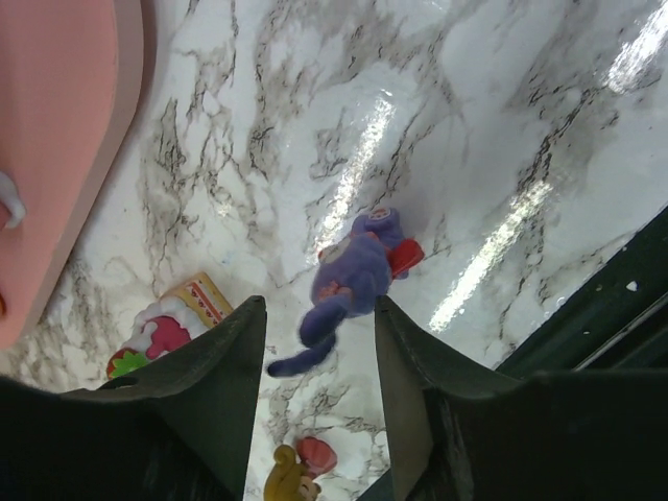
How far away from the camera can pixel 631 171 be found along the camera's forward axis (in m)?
0.15

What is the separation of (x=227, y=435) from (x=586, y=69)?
16.0 cm

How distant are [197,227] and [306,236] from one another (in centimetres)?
6.8

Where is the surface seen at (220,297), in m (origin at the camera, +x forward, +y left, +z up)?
(0.250, 0.071, -0.028)

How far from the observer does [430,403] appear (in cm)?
6.4

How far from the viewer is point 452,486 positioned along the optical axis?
62mm

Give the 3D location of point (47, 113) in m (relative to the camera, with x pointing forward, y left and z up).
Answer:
(0.195, 0.139, 0.067)

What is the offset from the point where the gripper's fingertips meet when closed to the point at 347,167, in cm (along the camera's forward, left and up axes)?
(3.7, -1.1, 5.8)

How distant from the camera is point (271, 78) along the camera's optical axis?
17.9cm

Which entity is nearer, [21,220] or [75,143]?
[75,143]

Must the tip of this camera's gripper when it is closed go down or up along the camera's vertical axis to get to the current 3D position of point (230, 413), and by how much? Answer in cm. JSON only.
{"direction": "down", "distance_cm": 1.9}

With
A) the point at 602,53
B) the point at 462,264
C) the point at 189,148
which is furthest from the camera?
the point at 189,148

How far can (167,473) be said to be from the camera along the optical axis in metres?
0.07

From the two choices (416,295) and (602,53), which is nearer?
(602,53)

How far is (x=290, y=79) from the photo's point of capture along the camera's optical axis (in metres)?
0.18

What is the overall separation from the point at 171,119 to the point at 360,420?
209 mm

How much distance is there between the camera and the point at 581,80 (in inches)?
5.56

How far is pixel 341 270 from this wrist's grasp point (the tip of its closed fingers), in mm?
20

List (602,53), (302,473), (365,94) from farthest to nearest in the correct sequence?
(302,473)
(365,94)
(602,53)

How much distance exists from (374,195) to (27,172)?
188mm

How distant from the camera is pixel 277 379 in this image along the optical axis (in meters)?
0.27

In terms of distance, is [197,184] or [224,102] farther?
[197,184]

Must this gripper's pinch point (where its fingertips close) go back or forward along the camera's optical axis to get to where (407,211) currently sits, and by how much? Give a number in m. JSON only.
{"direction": "forward", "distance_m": 0.037}

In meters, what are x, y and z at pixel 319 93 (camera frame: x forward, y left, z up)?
(0.175, 0.007, 0.068)

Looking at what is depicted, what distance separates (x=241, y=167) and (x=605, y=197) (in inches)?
6.32

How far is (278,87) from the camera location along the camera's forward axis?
180 mm

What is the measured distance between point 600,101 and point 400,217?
0.09m
